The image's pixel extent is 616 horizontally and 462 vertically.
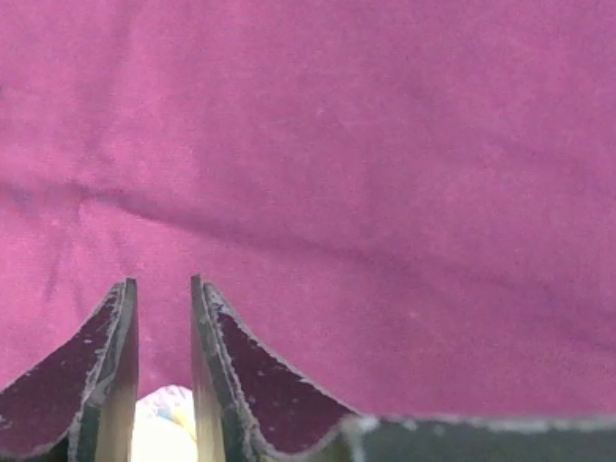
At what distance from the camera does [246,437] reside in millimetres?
70

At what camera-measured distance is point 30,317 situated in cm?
24.6

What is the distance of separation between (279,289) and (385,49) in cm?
9.7

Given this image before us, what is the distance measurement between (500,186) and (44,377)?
0.202 meters

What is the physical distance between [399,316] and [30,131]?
0.514ft

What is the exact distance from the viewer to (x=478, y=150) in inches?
10.20

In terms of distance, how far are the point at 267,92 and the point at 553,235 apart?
0.113 meters

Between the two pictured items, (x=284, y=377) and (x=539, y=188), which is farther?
(x=539, y=188)

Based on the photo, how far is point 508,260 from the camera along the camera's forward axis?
0.255 m

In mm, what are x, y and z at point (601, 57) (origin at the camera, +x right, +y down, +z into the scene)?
(101, -62, 264)

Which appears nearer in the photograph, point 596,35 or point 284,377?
point 284,377

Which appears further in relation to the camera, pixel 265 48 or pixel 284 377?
pixel 265 48

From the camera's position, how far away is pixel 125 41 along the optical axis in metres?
0.261

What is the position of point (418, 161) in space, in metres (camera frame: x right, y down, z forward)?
(0.038, -0.025, 0.258)

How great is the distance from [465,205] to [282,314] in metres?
0.075

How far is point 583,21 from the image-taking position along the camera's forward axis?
266mm

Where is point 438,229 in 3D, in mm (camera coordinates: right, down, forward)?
(44, -1, 255)

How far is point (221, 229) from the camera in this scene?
253 millimetres

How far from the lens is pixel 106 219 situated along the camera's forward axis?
0.252m

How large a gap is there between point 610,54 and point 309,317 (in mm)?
141

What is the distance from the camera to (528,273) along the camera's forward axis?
25.4cm
